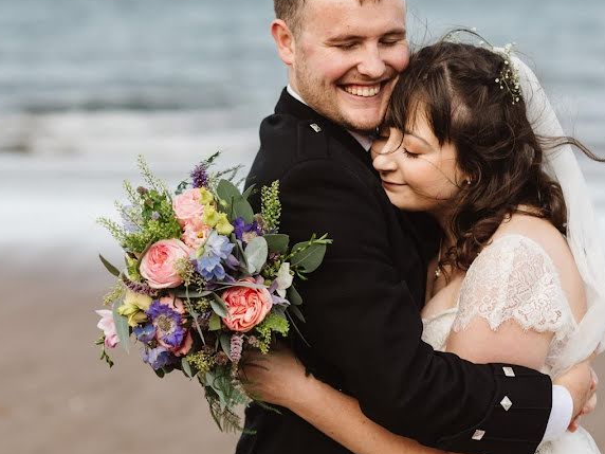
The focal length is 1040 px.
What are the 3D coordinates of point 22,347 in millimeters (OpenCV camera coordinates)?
(-2014, 870, 7429)

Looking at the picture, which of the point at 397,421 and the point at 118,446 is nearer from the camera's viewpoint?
the point at 397,421

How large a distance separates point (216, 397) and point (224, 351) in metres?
0.15

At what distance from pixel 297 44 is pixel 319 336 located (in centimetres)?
91

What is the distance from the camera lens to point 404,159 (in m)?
3.01

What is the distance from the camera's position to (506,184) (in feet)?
10.00

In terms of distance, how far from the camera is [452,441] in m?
2.68

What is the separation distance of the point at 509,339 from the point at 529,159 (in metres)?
0.60

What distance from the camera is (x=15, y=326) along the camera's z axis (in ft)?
25.6

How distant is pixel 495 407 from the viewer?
2666mm

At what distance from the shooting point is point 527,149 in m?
3.12

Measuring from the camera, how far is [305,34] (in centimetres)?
304

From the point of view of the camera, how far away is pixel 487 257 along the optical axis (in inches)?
114

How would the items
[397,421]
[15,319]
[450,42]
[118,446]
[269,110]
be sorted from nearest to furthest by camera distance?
[397,421] → [450,42] → [118,446] → [15,319] → [269,110]

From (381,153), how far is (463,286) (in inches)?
17.9

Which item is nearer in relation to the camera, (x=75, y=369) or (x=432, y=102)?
(x=432, y=102)

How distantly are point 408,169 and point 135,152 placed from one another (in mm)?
13595

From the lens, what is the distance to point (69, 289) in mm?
8583

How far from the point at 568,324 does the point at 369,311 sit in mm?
657

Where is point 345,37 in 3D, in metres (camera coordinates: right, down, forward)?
(0.12, -0.54, 3.00)

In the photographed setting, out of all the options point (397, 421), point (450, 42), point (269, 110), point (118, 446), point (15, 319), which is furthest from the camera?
point (269, 110)

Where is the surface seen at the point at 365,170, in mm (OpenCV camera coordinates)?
(176, -158, 2940)

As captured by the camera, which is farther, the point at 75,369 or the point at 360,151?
the point at 75,369
